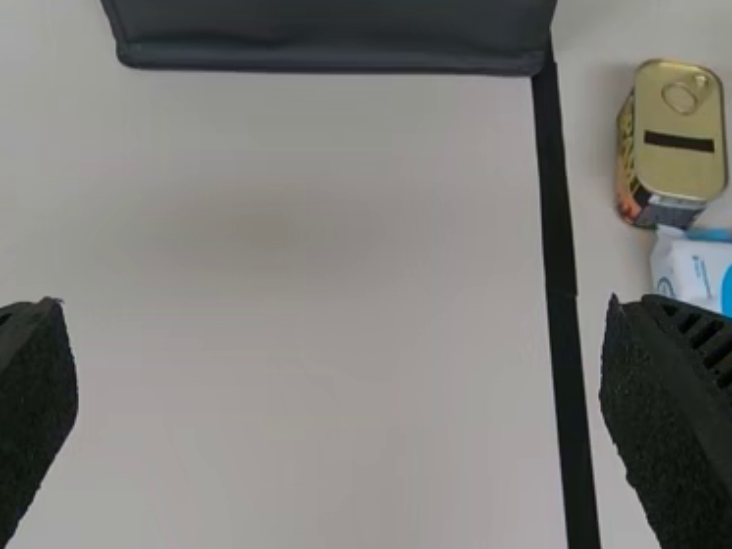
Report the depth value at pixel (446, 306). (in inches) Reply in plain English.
That's 18.5 inches.
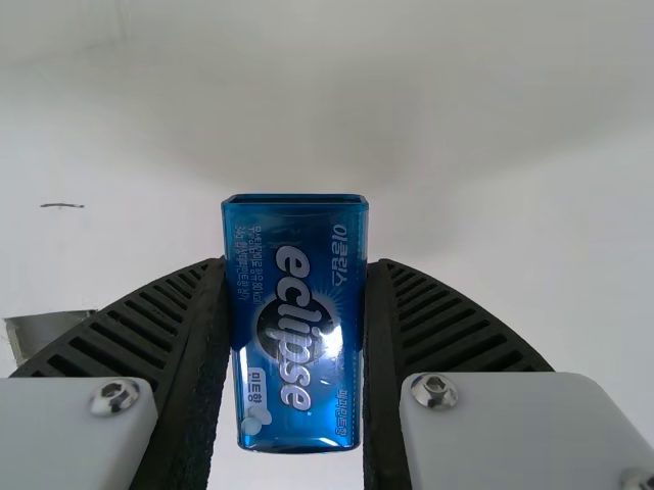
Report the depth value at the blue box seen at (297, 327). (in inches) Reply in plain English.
That's 4.3 inches.
